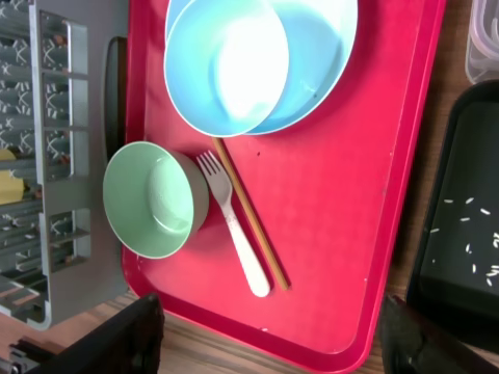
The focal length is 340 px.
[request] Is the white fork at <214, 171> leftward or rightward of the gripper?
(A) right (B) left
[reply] (B) left
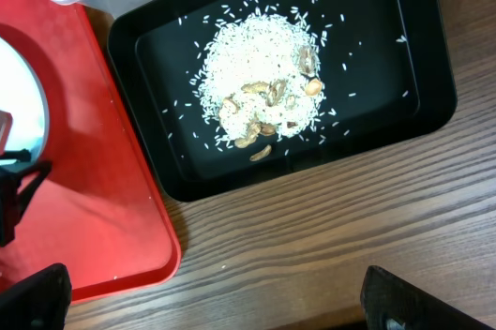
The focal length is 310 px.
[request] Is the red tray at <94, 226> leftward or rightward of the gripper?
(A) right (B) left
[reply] (B) left
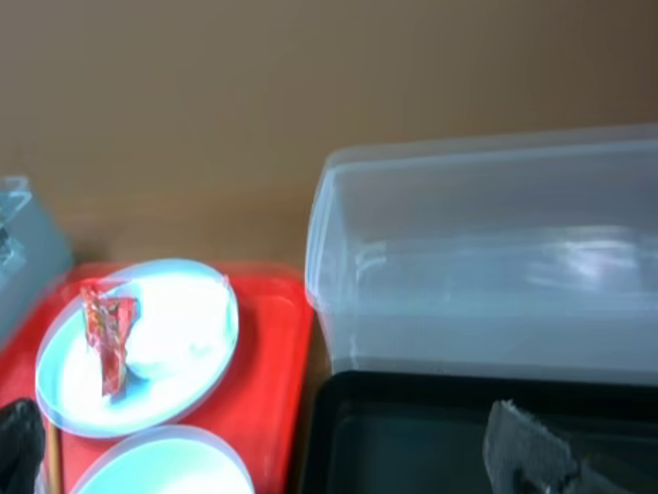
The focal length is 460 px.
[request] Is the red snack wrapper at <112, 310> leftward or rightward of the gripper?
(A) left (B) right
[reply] (A) left
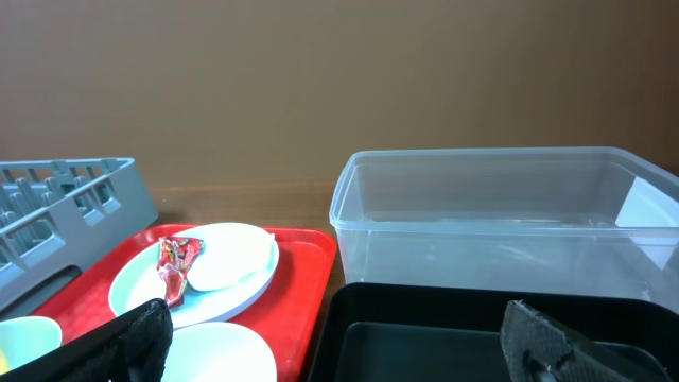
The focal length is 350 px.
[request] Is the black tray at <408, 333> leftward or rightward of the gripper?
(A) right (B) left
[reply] (A) right
